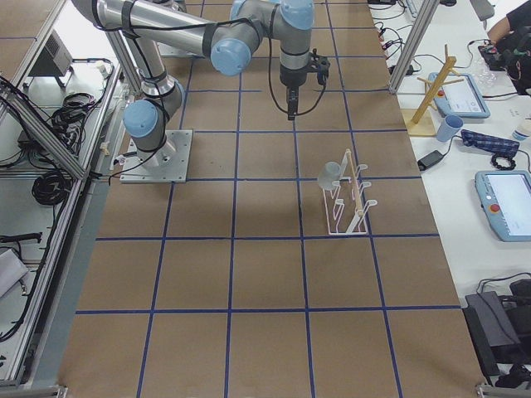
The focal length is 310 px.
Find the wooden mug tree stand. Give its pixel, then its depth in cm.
(421, 121), 140.0 cm
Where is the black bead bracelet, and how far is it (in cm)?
(494, 158), 130.9 cm
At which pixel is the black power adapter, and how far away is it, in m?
(436, 156), 1.296 m
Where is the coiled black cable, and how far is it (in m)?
(52, 187), 1.981 m
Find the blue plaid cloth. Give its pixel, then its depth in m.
(489, 144), 1.305 m
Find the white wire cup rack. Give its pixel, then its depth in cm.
(346, 207), 111.3 cm
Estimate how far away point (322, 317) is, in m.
0.932
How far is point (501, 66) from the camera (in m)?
1.585
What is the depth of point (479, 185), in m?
1.203
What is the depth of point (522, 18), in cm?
181.8
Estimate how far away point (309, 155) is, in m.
1.227
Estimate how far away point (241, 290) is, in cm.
97.4
